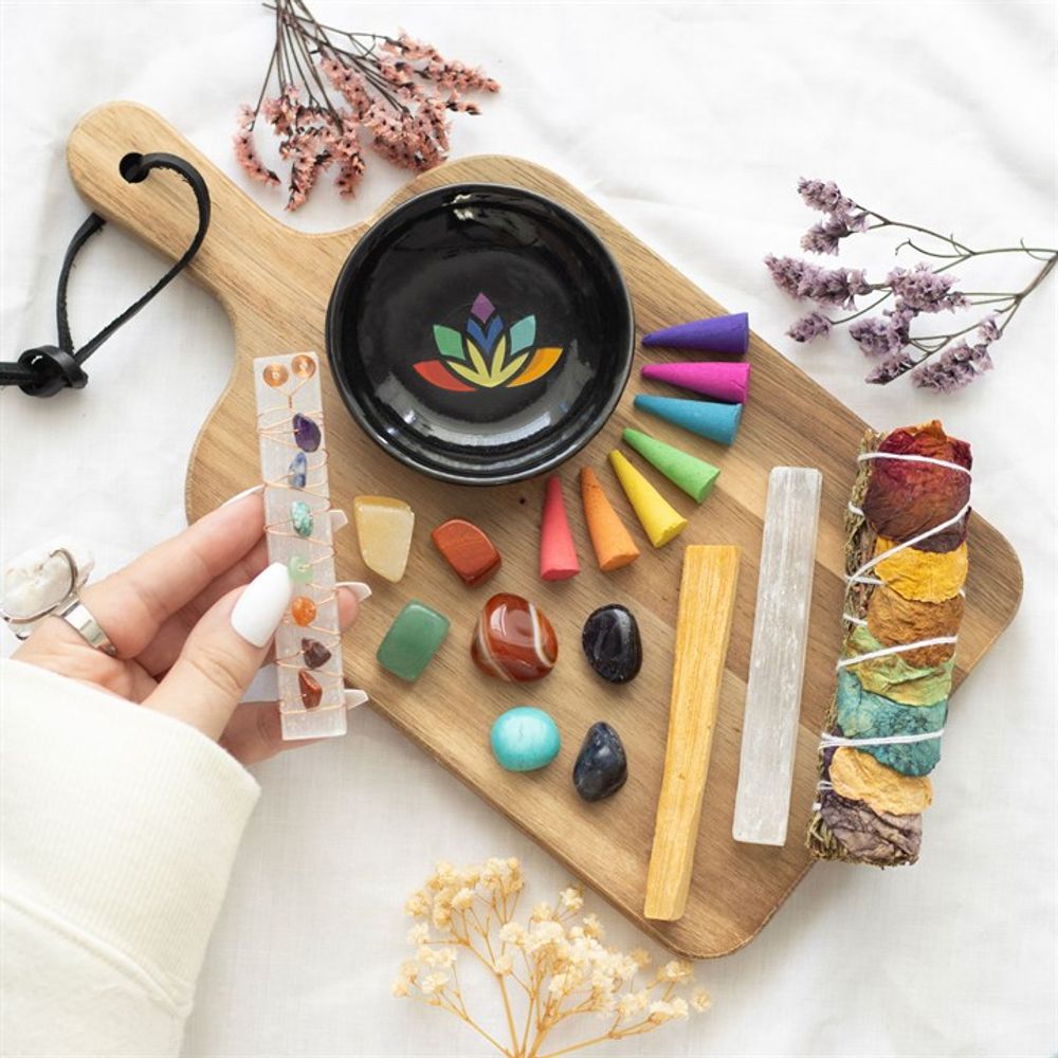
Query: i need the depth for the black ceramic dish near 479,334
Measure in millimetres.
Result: Roughly 487 millimetres.
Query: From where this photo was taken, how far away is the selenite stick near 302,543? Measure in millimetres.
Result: Roughly 459 millimetres.
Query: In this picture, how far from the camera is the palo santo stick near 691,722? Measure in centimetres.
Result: Roughly 47.9 centimetres.
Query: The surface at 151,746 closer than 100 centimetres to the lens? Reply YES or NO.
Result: YES.
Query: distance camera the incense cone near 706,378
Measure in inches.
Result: Roughly 19.0 inches.
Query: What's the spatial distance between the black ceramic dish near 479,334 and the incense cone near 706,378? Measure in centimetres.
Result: Roughly 6.2 centimetres.
